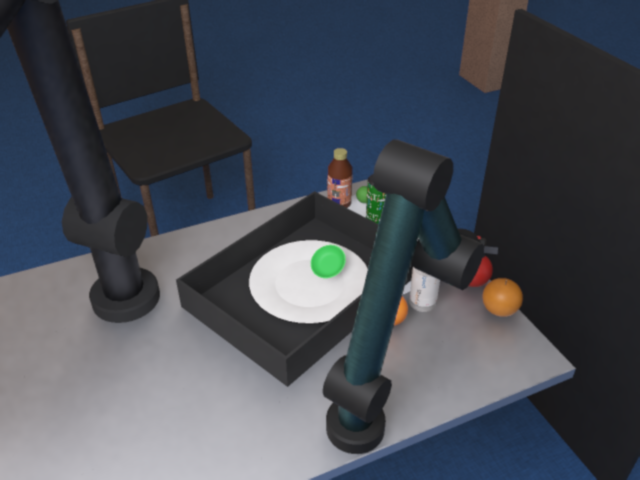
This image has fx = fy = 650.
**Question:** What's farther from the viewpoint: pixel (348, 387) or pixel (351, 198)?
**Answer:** pixel (351, 198)

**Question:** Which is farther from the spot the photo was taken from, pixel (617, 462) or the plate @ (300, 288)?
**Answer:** pixel (617, 462)

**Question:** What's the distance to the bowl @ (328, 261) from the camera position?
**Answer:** roughly 138 centimetres

